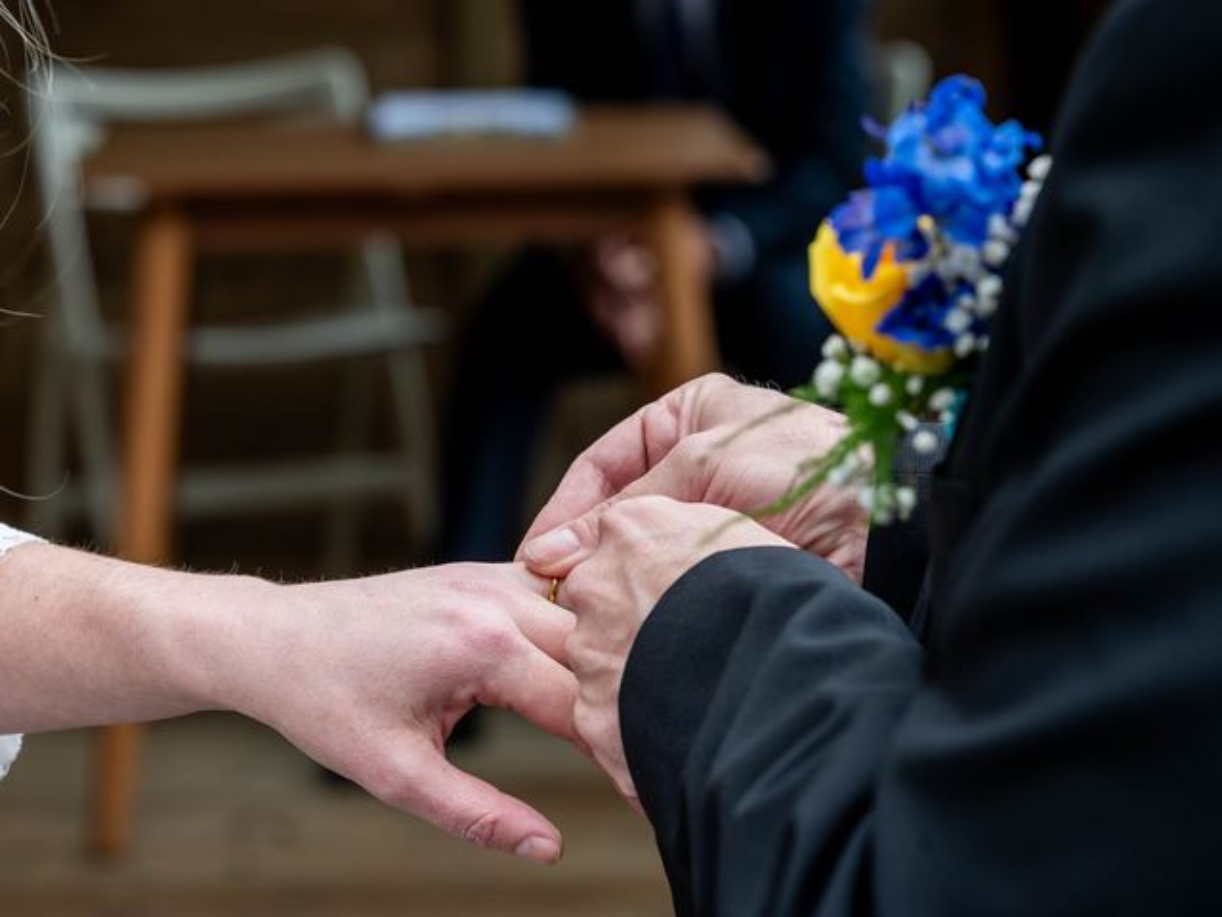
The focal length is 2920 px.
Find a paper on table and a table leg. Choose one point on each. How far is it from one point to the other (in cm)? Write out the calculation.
Paper on table: pixel (472, 113), depth ≈ 352.0 cm
Table leg: pixel (147, 474), depth ≈ 324.8 cm
Offset in the image plane ≈ 55.6 cm
Depth offset = 352.0 − 324.8 = 27.2 cm
Total distance = √(offset in the image plane² + depth offset²) = √(55.6² + 27.2²) = 61.9 cm
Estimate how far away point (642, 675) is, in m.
1.878
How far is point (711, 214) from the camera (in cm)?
369.4
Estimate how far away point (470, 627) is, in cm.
209.2
